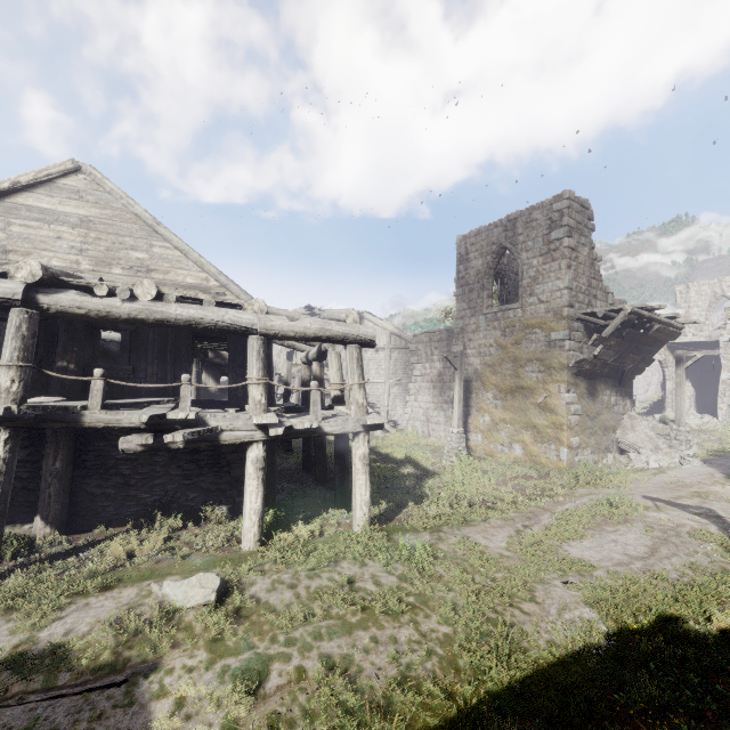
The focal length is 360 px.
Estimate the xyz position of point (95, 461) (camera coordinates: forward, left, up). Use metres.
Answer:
(8.62, 6.37, -2.28)

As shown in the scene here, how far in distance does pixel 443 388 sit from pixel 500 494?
10553 mm

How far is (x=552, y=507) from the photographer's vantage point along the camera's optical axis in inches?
390

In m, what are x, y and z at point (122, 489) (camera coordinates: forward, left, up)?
(8.73, 5.80, -2.99)

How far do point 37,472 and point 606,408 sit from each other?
19499mm

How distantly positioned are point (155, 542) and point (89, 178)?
9113mm

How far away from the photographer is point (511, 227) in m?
16.9

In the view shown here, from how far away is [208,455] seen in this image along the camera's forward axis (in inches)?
373

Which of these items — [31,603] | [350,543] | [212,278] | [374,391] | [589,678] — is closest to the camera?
[589,678]

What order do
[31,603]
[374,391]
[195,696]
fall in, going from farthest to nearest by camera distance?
[374,391] > [31,603] > [195,696]

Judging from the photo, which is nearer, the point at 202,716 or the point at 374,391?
the point at 202,716

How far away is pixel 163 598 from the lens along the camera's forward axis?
5.41 meters

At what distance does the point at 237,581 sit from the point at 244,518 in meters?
1.73

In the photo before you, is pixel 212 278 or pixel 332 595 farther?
pixel 212 278

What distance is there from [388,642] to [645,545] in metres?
6.26

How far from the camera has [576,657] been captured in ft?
14.9

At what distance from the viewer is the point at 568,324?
1449 centimetres

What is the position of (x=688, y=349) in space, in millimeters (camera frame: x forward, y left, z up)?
(28859, -25568, 1218)

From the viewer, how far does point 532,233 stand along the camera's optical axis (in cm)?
1602

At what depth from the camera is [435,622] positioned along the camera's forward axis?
200 inches

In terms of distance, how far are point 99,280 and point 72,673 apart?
26.9 feet

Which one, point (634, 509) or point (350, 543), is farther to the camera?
point (634, 509)

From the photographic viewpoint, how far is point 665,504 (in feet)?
33.4
